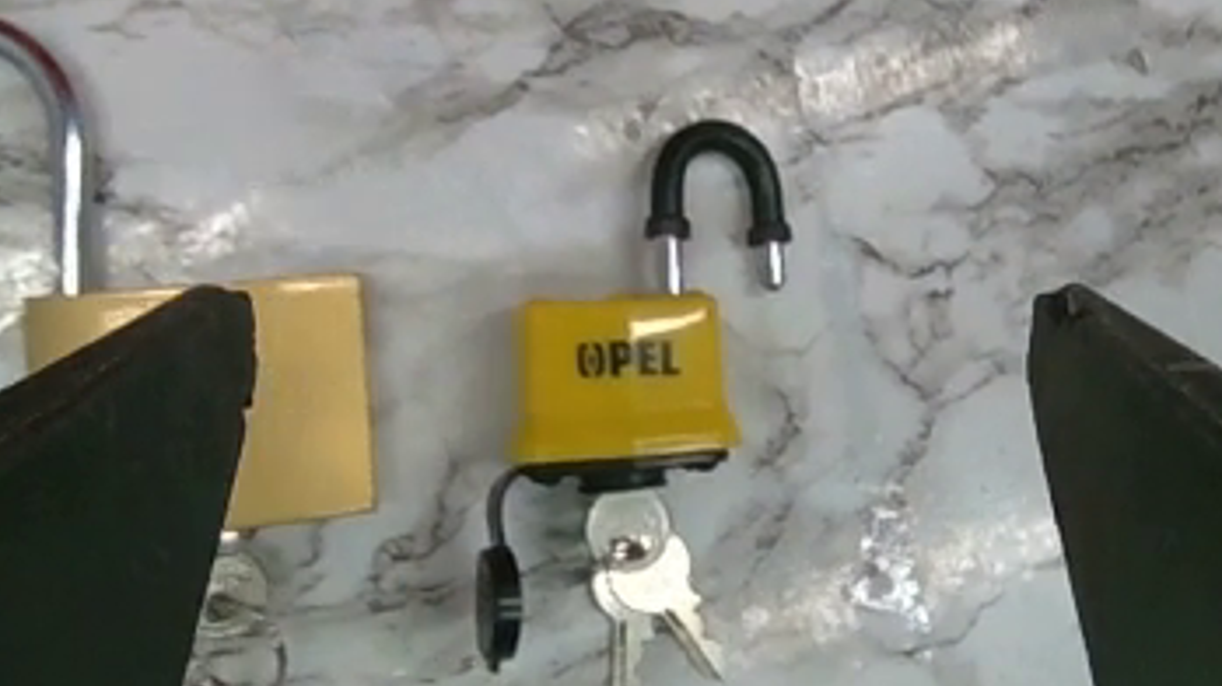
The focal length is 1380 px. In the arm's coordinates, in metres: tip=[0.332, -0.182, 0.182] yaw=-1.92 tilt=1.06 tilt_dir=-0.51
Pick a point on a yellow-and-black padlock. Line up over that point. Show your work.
Yellow-and-black padlock: at (628, 411)
Where the gripper would land: (466, 349)
Gap right in the picture ≈ 0.030 m
Gap up in the picture ≈ -0.012 m
Picture right, in the arm's axes = (cos(yaw), sin(yaw)) = (cos(-1.92), sin(-1.92)) = (-0.342, -0.940)
Picture up, in the arm's axes = (-sin(yaw), cos(yaw)) = (0.940, -0.342)
Move = gap right × picture right + gap up × picture up = 0.030 × (-0.342, -0.940) + (-0.012) × (0.940, -0.342) = (-0.022, -0.024) m
New position = tip + move = (0.332, -0.182) + (-0.022, -0.024) = (0.310, -0.206) m
Distance to move = √((-0.022)² + (-0.024)²) = 0.033 m
Lined up before the move (within 0.02 m)? 0.033 ≥ 0.02, so no
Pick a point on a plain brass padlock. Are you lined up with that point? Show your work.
Plain brass padlock: at (309, 432)
Where the gripper would land: (466, 349)
Gap right in the picture ≈ -0.033 m
Gap up in the picture ≈ -0.016 m
Picture right, in the arm's axes = (cos(yaw), sin(yaw)) = (cos(-1.92), sin(-1.92)) = (-0.342, -0.940)
Picture up, in the arm's axes = (-sin(yaw), cos(yaw)) = (0.940, -0.342)
Move = gap right × picture right + gap up × picture up = -0.033 × (-0.342, -0.940) + (-0.016) × (0.940, -0.342) = (-0.004, 0.036) m
New position = tip + move = (0.332, -0.182) + (-0.004, 0.036) = (0.328, -0.146) m
Distance to move = √((-0.004)² + 0.036²) = 0.036 m
Lined up (within 0.02 m)? 0.036 ≥ 0.02, so no
